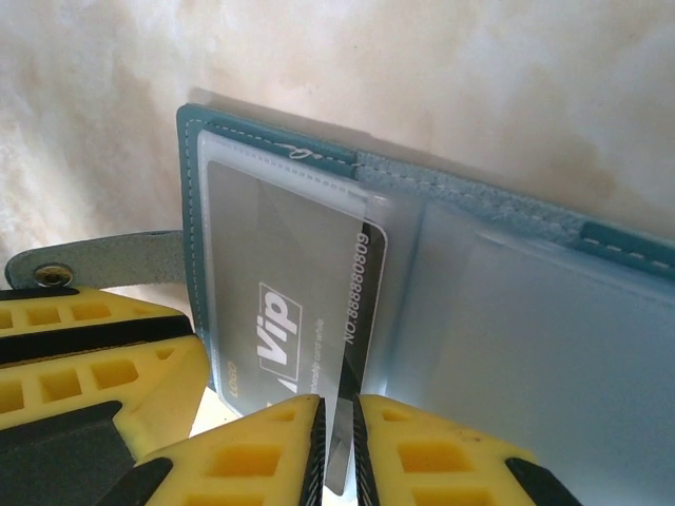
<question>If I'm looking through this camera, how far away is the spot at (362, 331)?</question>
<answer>about 0.091m</answer>
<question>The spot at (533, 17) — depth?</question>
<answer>about 0.062m</answer>
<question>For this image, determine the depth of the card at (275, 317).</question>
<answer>about 0.109m</answer>
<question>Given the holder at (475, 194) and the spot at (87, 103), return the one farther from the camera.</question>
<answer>the spot at (87, 103)</answer>
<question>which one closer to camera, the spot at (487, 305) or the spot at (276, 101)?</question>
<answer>the spot at (487, 305)</answer>
